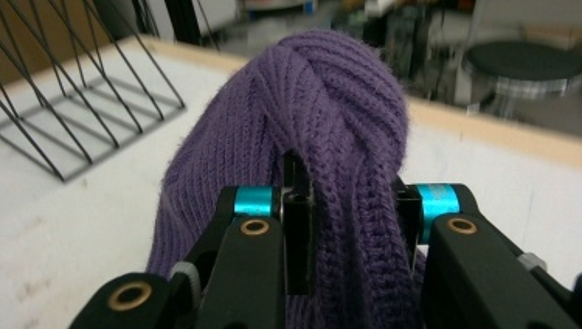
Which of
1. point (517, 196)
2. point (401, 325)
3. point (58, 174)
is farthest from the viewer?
point (58, 174)

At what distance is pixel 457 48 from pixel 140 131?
6.652ft

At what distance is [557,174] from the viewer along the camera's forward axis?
287 mm

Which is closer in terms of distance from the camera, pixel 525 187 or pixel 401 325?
pixel 401 325

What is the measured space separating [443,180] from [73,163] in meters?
0.375

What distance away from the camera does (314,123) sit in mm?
95

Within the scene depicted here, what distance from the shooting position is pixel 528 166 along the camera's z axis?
0.973 feet

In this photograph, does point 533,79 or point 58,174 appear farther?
point 533,79

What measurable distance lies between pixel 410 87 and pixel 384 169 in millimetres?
1752

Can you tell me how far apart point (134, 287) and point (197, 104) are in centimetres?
40.6

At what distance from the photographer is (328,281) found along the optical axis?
8.7 centimetres

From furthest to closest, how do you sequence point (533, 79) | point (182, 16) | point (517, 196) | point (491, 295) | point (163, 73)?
point (182, 16) > point (533, 79) > point (163, 73) > point (517, 196) > point (491, 295)

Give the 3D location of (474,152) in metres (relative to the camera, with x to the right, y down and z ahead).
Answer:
(0.177, -0.011, 0.318)

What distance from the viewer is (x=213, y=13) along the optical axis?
234.6 centimetres

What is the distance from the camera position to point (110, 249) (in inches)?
10.79

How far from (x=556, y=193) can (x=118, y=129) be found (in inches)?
17.93

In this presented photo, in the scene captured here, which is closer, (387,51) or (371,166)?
(371,166)

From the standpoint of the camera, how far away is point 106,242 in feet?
0.916

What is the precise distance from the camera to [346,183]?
90 millimetres

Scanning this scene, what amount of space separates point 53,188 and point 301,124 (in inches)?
13.47

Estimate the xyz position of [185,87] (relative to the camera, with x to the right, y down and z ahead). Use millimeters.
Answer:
(-148, -109, 480)

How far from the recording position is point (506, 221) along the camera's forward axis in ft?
0.837

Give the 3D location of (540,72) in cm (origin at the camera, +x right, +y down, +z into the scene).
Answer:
(67.4, -24.9, 87.5)
